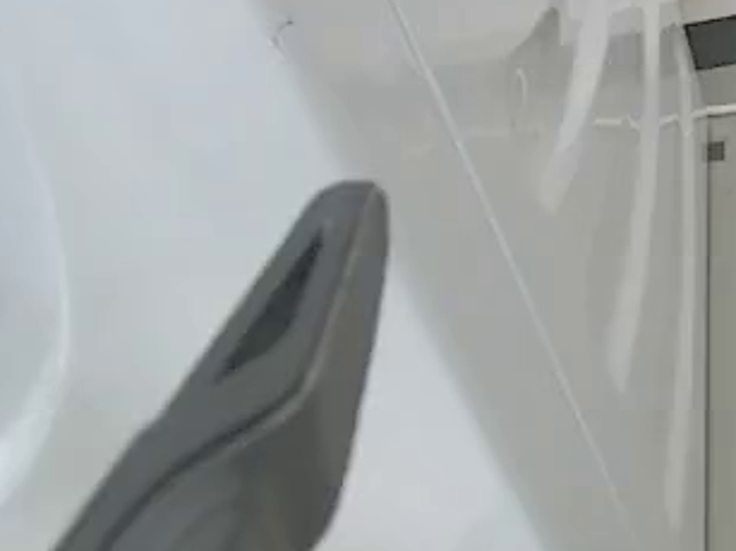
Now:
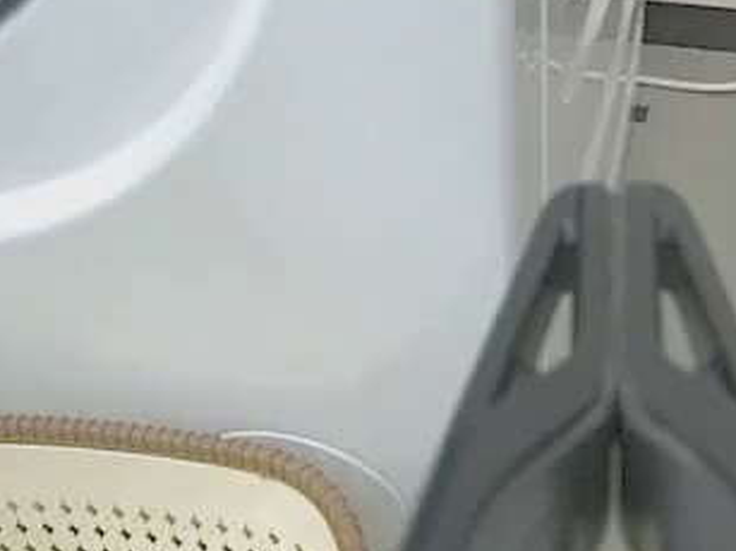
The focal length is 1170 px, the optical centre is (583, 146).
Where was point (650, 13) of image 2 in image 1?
[693, 37]
